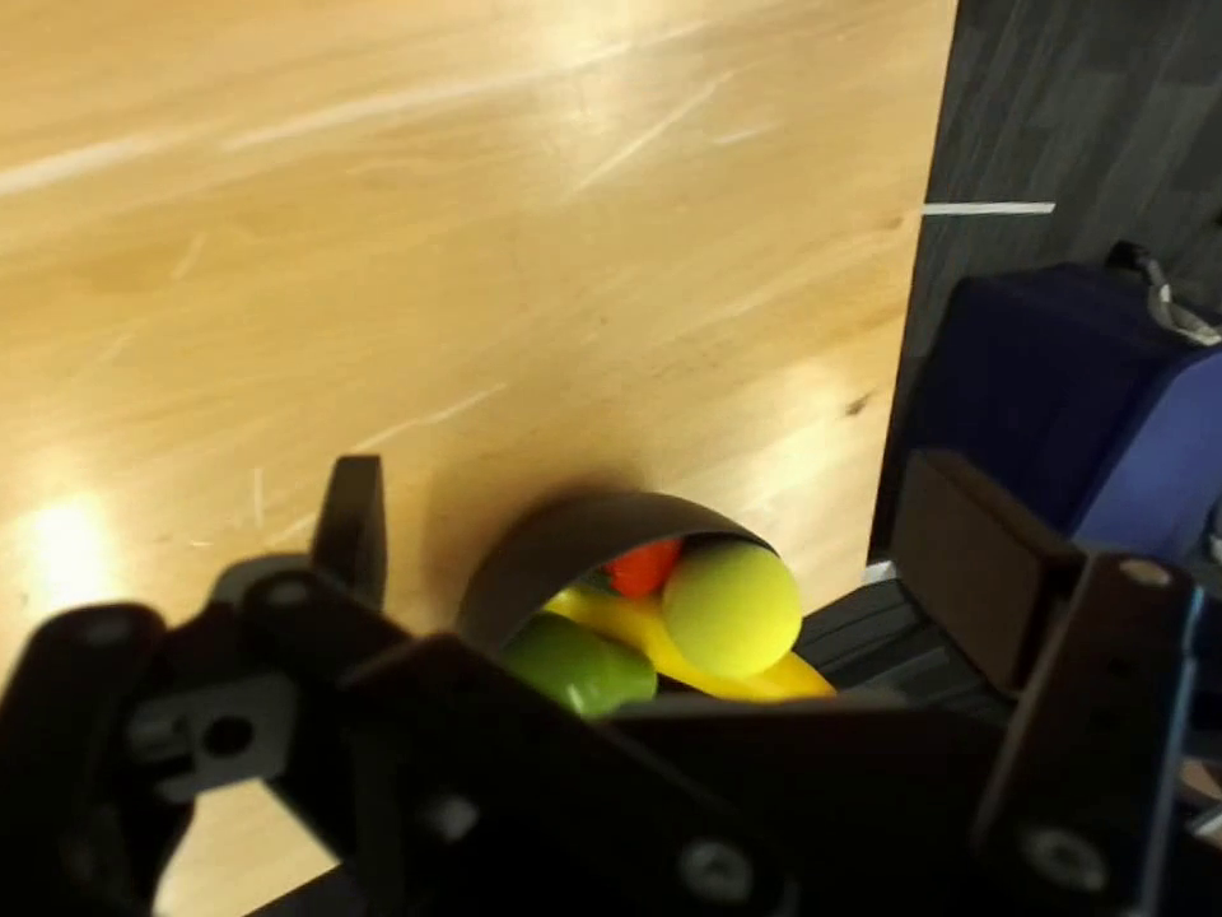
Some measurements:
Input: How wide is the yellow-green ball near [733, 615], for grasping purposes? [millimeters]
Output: About 60 millimeters
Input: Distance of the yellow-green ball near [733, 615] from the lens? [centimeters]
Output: About 41.2 centimeters
